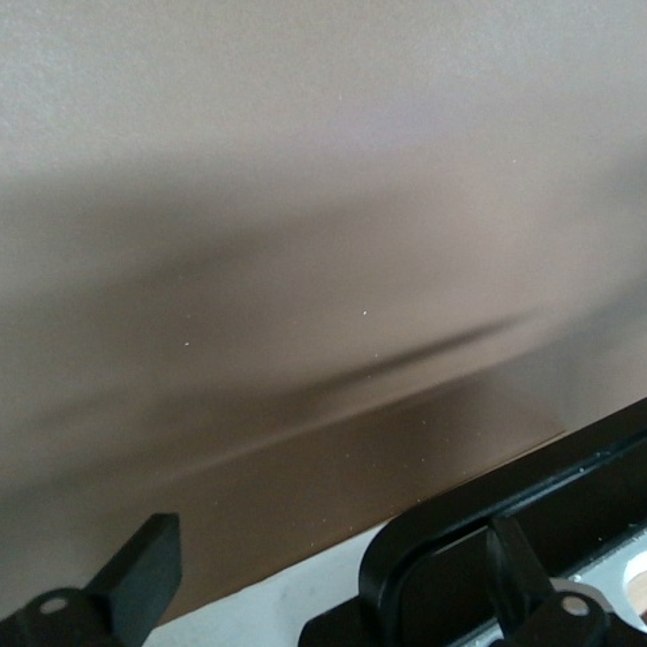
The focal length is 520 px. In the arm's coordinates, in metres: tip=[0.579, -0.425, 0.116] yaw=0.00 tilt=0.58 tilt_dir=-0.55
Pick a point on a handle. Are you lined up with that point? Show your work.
Handle: pixel (566, 471)
Where the gripper would land: (228, 376)
Error right in the image ≈ 0.073 m
Error up in the image ≈ 0.010 m, after correcting for the viewing angle (in raw pixels, the point is below the landing spot)
Image right, in the arm's axes = (cos(yaw), sin(yaw)) = (cos(0.00), sin(0.00)) = (1.000, 0.000)
Image up, in the arm's axes = (-sin(yaw), cos(yaw)) = (0.000, 1.000)
Move = error right × image right + error up × image up = 0.073 × (1.000, 0.000) + 0.010 × (0.000, 1.000) = (0.073, 0.010) m
New position = tip + move = (0.579, -0.425) + (0.073, 0.010) = (0.652, -0.415) m
Distance to move = √(0.073² + 0.010²) = 0.074 m
Lined up (within 0.02 m)? 0.074 ≥ 0.02, so no
